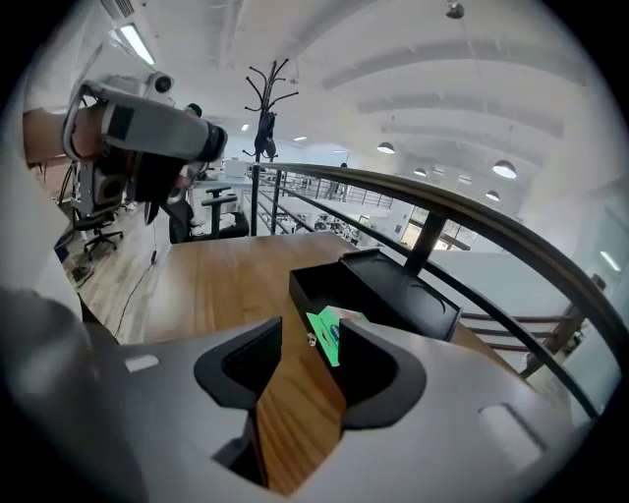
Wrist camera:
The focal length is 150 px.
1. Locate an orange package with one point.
There isn't an orange package in this view.
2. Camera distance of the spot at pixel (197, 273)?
28.1cm
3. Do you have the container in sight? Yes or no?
yes
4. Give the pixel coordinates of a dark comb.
I can't find the dark comb in this picture.
